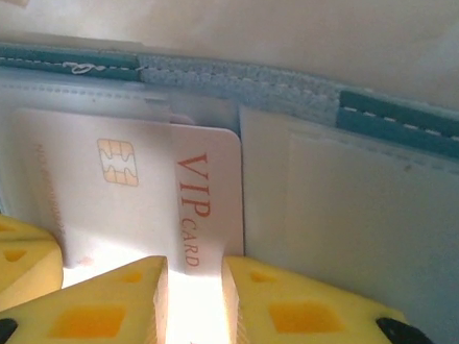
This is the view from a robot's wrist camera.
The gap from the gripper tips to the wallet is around 4.5cm.
